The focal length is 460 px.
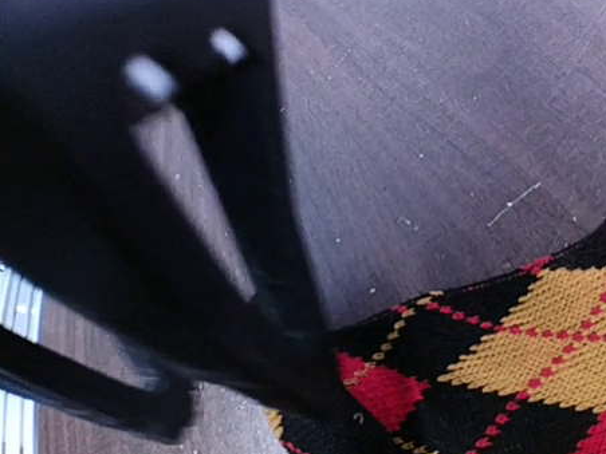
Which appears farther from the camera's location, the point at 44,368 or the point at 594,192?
the point at 594,192

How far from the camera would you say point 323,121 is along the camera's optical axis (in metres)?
0.169

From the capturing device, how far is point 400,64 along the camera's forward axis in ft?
0.522

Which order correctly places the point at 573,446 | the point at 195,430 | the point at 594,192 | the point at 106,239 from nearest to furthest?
the point at 106,239 < the point at 573,446 < the point at 594,192 < the point at 195,430

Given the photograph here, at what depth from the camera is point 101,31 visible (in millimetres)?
35

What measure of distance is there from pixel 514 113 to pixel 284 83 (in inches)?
4.32

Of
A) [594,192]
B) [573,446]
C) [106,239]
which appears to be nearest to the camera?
[106,239]

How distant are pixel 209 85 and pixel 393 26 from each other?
12.8cm

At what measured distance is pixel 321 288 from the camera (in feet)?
0.433

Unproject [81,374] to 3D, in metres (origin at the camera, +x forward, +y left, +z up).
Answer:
(0.079, 0.044, -0.028)

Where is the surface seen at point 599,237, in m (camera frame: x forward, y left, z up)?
(0.083, -0.064, -0.002)

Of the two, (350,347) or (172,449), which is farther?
(172,449)

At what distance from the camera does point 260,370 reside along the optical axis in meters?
0.060

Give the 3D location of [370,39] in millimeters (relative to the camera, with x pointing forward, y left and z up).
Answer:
(178, -27, 79)

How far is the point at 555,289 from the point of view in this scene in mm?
85

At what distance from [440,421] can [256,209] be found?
0.191 feet

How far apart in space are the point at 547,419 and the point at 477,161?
0.238ft

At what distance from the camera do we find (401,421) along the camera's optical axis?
0.092m

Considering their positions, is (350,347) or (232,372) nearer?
(232,372)

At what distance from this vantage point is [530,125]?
115 mm

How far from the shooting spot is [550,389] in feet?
0.252

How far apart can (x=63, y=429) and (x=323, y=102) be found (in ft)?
0.615
